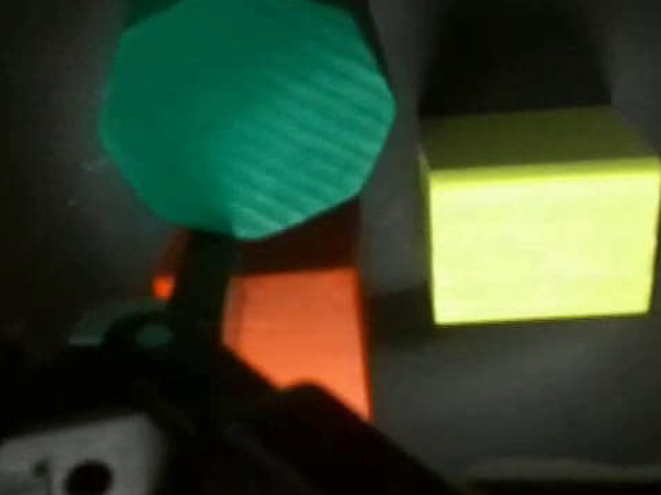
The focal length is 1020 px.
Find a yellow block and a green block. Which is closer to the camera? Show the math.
Yellow block: pixel (543, 178), depth ≈ 14.7 cm
Green block: pixel (247, 106), depth ≈ 12.5 cm
Depths: 12.5 < 14.7
Closer to the camera: green block
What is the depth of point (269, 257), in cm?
15.6
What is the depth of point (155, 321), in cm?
11.8
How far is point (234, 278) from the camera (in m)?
0.13
